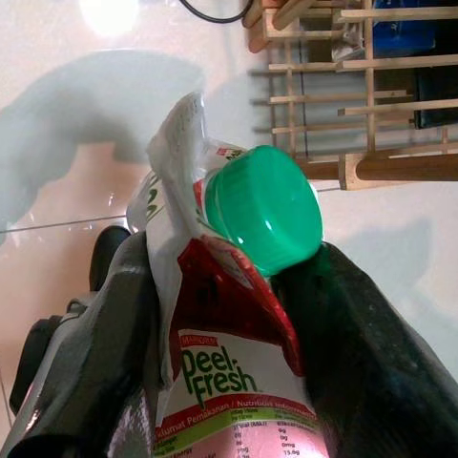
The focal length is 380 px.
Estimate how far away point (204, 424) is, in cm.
8.9
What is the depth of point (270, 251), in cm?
7.4
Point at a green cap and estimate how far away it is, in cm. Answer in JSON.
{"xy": [261, 204], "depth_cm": 7.2}
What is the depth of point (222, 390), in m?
0.09
